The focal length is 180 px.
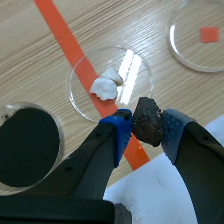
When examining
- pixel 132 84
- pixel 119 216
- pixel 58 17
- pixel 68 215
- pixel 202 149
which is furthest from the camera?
pixel 58 17

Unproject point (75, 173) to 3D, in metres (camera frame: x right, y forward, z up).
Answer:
(-0.014, 0.074, -0.025)

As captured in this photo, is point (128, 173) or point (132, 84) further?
point (132, 84)

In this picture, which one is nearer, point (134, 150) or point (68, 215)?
point (68, 215)

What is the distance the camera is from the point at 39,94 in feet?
0.710

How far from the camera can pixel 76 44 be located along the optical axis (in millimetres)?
227

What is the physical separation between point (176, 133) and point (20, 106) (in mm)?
177

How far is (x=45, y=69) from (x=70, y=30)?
0.189 ft

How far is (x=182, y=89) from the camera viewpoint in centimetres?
19.9

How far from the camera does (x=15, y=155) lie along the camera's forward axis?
20.0cm

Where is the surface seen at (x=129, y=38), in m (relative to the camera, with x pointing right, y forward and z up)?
(0.021, 0.221, 0.088)

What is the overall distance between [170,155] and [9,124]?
0.176 metres

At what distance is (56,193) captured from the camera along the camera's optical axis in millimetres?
64

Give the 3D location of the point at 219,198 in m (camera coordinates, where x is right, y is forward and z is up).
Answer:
(0.048, 0.077, -0.039)

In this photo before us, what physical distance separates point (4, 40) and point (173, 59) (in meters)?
0.210

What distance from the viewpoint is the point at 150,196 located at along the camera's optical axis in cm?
17.7

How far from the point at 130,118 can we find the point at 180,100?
8.4 cm

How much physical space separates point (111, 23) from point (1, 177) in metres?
0.214

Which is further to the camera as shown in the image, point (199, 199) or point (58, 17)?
point (58, 17)

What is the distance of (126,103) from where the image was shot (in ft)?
0.664

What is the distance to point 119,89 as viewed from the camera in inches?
8.16

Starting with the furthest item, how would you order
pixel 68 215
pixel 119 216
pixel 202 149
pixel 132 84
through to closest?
1. pixel 132 84
2. pixel 119 216
3. pixel 202 149
4. pixel 68 215

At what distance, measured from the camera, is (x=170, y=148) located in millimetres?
126
